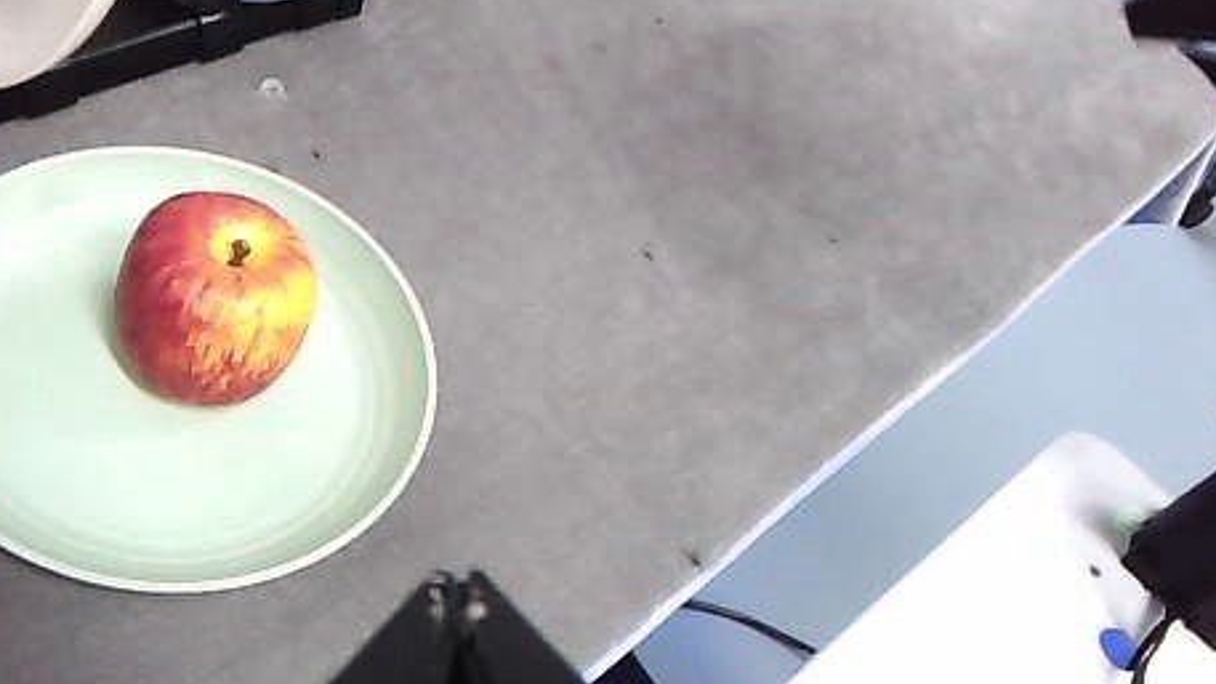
Which object would measure longer with a ruler, the green plate at x=131, y=488 or the apple?
Options: the green plate | the apple

the green plate

To head to the green plate at x=131, y=488, should the apple move down or up in the image?
Options: down | up

down

If the camera stays put, does the apple need to go right or left to end up horizontally centred?
Options: left | right

right

